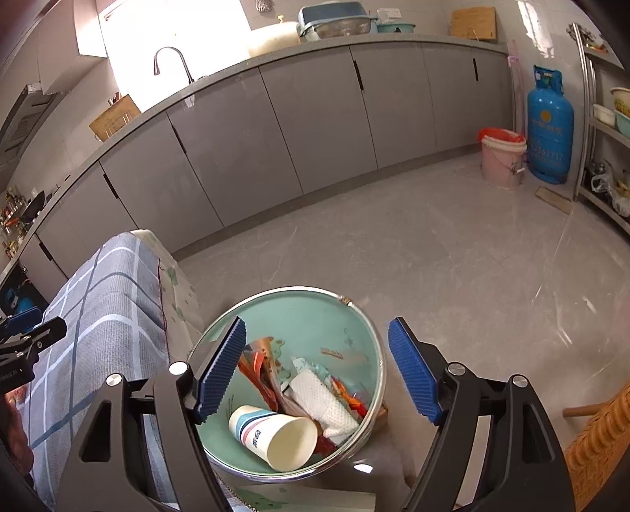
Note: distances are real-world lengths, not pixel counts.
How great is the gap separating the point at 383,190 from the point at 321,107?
1.637ft

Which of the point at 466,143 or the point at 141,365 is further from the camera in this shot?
the point at 466,143

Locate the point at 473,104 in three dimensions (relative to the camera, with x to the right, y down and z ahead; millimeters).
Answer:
(949, -922, 1003)

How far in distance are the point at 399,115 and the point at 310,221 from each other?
0.70 meters

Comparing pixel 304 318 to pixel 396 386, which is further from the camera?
pixel 396 386

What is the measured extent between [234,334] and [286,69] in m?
1.05

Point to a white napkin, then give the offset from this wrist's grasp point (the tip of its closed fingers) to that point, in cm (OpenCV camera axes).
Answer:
(321, 398), offset (0.6, 13.7, 13.7)

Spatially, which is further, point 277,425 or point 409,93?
point 409,93

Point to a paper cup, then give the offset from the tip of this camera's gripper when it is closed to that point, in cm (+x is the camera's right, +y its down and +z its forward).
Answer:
[272, 435], offset (-4.1, 12.8, 5.0)

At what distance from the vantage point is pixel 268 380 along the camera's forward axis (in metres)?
0.26

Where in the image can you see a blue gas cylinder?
[549,130]

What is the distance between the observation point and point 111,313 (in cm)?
19.2

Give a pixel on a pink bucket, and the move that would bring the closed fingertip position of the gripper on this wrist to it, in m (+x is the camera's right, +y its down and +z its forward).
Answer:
[502,162], offset (0.873, -0.487, 0.689)

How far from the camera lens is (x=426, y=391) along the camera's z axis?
0.07 m

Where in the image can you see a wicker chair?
(599, 441)

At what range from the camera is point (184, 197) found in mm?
990

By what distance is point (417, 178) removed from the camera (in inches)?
45.29

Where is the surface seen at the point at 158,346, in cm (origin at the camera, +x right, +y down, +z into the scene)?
(-19.0, 10.7, 23.6)

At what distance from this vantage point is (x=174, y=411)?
0.160ft

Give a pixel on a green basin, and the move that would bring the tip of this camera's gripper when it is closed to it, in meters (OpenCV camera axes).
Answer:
(315, 315), offset (-0.001, 0.034, 0.165)

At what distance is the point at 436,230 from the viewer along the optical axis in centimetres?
84.7

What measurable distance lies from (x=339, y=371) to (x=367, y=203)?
87.9 centimetres

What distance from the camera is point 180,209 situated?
3.341 feet
